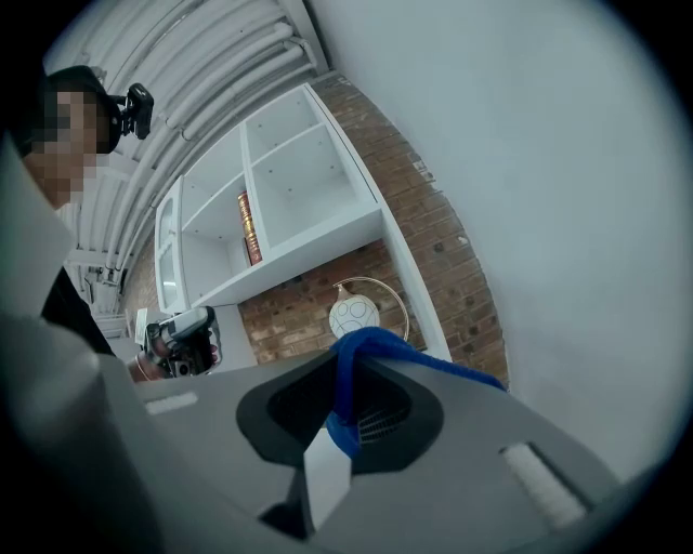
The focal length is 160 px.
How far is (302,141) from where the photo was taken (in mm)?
398

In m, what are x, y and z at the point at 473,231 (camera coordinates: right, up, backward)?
(0.462, 0.154, -0.488)

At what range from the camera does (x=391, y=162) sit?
2.035 feet

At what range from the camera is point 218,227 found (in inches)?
23.27

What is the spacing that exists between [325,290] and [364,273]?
0.570ft

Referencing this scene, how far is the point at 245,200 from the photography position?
0.453 meters

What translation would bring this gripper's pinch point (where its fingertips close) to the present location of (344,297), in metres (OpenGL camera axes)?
(0.006, -0.008, -0.318)

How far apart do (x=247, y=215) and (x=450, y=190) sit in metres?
0.717

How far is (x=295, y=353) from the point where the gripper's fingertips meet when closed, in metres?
0.693

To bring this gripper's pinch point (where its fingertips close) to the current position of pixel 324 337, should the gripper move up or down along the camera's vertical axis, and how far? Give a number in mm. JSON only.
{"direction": "down", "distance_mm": 213}

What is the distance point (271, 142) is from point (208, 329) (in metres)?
0.808

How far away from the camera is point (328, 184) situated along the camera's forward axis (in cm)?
61.2

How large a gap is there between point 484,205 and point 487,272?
0.255 m

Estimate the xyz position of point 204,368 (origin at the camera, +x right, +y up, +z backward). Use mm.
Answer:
(-219, -148, -185)

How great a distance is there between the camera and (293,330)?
2.260 ft

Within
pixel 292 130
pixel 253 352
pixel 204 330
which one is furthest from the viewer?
pixel 253 352

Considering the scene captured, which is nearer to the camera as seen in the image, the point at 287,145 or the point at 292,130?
the point at 287,145

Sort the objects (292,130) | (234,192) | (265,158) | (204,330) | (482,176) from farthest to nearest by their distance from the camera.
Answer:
(292,130), (234,192), (265,158), (482,176), (204,330)

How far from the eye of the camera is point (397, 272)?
55.0 cm

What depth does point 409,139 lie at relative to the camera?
22.79 inches

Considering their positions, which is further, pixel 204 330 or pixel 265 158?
pixel 265 158

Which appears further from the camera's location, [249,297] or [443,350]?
[249,297]

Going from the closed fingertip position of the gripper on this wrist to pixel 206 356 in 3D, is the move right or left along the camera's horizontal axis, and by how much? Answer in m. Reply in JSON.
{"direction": "left", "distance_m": 0.212}

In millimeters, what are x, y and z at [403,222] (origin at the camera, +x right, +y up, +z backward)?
(228, 202, -604)

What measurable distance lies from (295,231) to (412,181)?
1.691 feet

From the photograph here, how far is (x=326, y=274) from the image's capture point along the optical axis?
0.662m

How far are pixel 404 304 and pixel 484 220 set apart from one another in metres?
0.396
